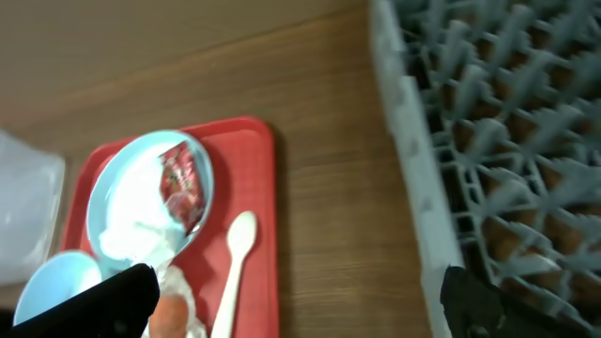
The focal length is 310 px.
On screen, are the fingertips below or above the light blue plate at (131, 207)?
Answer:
Below
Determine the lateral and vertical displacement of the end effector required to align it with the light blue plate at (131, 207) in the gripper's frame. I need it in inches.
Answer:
8.8 in left; 5.7 in down
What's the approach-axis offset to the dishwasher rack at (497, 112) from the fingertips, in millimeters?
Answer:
243 mm
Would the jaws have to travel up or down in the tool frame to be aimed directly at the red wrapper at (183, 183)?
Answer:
Down
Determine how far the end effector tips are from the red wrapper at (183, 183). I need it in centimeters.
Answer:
31.4 cm
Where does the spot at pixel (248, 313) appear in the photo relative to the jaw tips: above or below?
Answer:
Below
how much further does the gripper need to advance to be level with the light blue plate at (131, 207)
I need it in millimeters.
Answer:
274 mm
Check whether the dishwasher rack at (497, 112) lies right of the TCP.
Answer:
Yep
